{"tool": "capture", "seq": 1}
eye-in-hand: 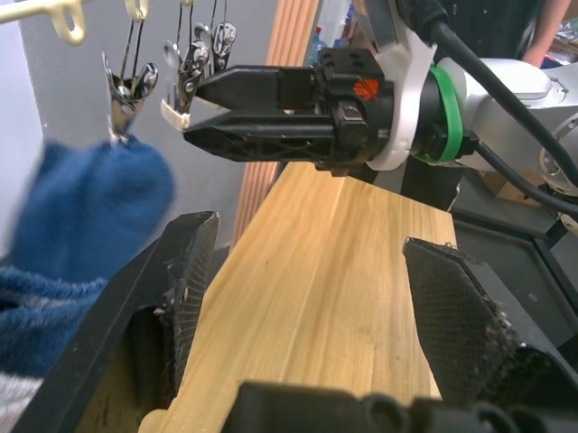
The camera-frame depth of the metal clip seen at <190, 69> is 18 centimetres.
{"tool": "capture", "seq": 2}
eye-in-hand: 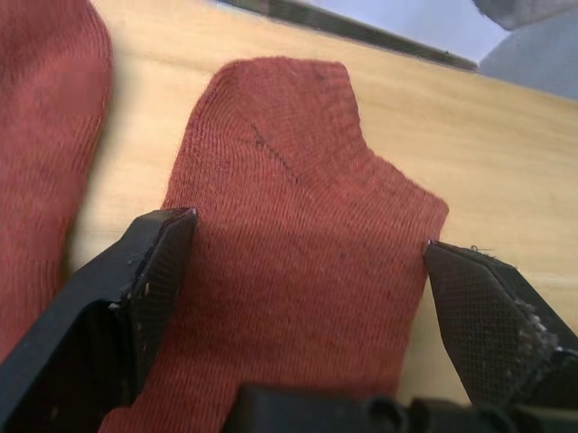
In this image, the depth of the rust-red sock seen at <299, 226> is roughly 11 centimetres.
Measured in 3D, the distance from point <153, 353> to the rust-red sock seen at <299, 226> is 5 centimetres.
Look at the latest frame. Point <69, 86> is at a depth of 11 centimetres.
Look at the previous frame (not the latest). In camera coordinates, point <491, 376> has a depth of 6 centimetres.
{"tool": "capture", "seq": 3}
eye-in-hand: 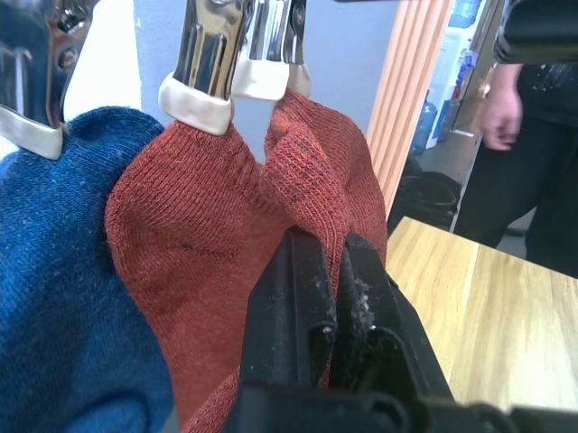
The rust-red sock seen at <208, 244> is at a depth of 10 centimetres.
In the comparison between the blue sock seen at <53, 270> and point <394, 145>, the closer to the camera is the blue sock seen at <53, 270>.
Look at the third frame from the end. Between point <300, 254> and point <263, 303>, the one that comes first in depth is point <263, 303>.
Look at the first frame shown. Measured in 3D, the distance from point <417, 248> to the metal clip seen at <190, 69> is 14 centimetres.
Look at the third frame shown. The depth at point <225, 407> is 8 centimetres.
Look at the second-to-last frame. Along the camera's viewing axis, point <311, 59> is 14 centimetres out.
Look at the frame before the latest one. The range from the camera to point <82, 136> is 10 centimetres.
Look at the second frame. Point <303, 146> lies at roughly 11 centimetres from the camera.
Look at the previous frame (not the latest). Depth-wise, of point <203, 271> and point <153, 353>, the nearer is point <153, 353>.
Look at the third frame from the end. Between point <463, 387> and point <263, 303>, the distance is 29 centimetres.
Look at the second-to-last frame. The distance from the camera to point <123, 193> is 10 centimetres.
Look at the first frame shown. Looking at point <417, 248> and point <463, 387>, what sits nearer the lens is point <463, 387>.
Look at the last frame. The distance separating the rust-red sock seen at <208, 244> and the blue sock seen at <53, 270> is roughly 4 centimetres.
